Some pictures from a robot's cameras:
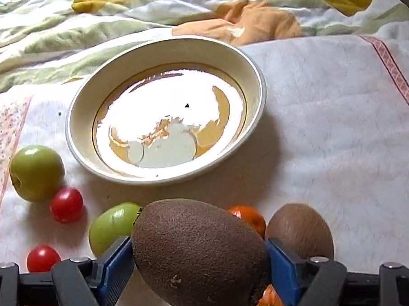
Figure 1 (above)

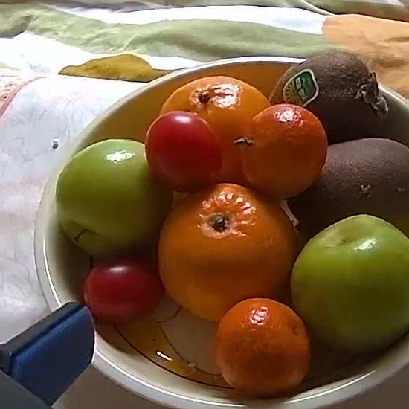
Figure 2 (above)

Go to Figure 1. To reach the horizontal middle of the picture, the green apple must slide right.
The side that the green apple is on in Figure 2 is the right.
